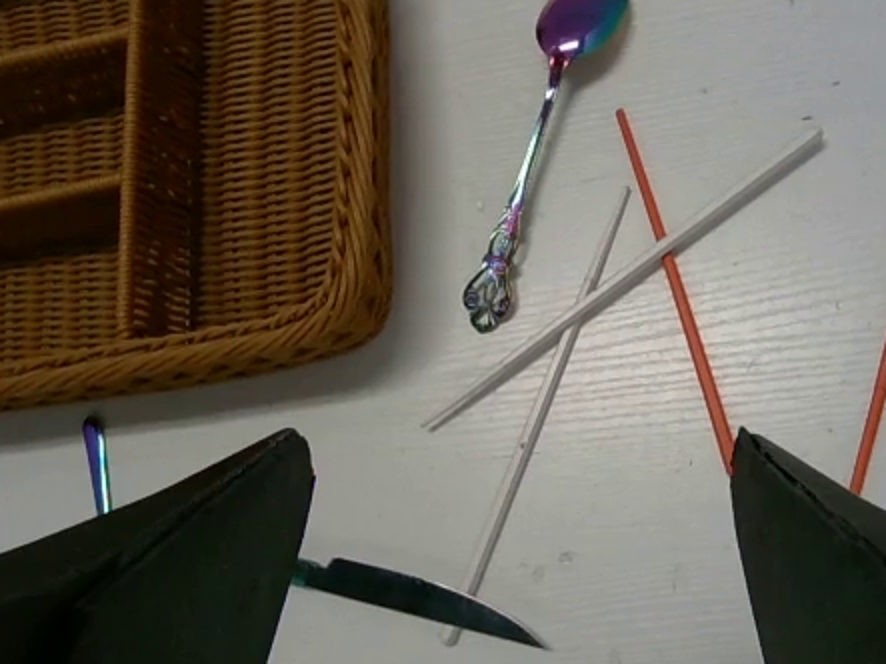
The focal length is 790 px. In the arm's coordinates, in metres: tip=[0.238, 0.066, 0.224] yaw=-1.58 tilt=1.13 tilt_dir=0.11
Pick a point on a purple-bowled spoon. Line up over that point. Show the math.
Purple-bowled spoon: at (583, 15)
Going straight down, the gripper lands at: (662, 504)
Offset right in the image ≈ -0.030 m
Offset up in the image ≈ 0.241 m
Image right, in the arm's axes = (cos(yaw), sin(yaw)) = (cos(-1.58), sin(-1.58)) = (-0.009, -1.000)
Image up, in the arm's axes = (-sin(yaw), cos(yaw)) = (1.000, -0.009)
Move = offset right × image right + offset up × image up = -0.030 × (-0.009, -1.000) + 0.241 × (1.000, -0.009) = (0.241, 0.028) m
Target = tip + move = (0.238, 0.066) + (0.241, 0.028) = (0.479, 0.094) m
Distance to move = √(0.241² + 0.028²) = 0.243 m
Lined up before moving (within 0.02 m)? 0.243 ≥ 0.02, so no
